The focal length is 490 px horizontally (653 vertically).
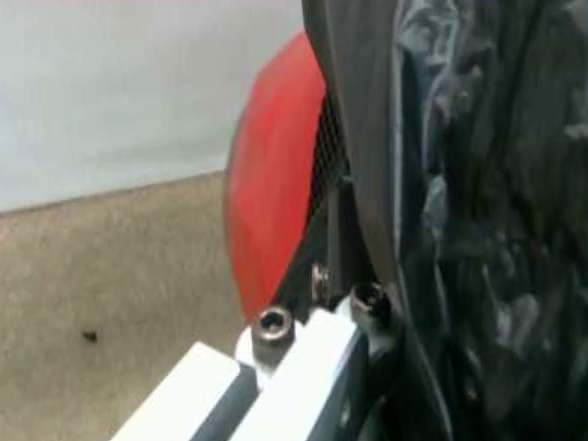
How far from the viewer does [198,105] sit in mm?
421

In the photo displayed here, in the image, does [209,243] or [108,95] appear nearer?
[108,95]

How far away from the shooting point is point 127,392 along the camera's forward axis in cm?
44.1

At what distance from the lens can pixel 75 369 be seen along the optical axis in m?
0.435

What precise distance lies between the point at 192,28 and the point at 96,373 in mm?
236

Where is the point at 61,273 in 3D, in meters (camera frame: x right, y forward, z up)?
(-0.205, 0.459, -0.034)

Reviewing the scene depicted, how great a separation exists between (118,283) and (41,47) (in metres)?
0.194

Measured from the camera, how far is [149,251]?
493 mm

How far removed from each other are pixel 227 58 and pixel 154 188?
0.169 m

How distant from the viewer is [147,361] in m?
0.456

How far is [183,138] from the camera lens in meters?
0.448

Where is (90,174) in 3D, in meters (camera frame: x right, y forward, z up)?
(-0.176, 0.445, 0.031)

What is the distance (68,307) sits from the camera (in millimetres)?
451

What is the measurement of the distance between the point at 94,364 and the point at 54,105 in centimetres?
17.1

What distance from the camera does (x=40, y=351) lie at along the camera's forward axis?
43.2 cm

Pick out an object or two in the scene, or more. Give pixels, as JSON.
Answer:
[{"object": "red wall", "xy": [272, 186]}, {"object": "crinkly black bag", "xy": [568, 117]}]
